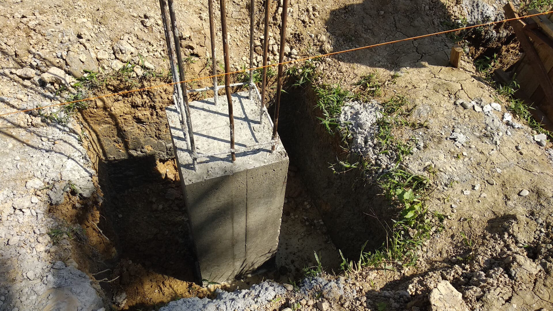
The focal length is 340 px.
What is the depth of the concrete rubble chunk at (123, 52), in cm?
359.2
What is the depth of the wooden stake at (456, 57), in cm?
406.2
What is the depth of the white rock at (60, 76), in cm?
333.6
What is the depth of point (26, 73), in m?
3.283
